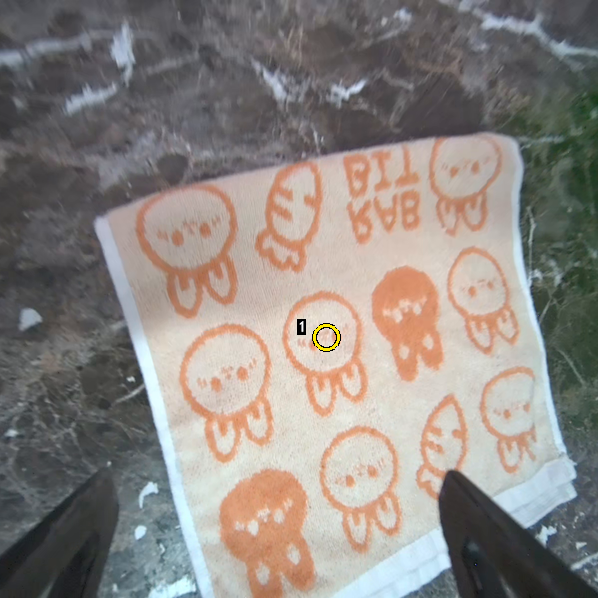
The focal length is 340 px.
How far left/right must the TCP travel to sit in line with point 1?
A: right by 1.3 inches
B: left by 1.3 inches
A

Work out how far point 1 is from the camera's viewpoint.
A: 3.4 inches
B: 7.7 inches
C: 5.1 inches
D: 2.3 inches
B

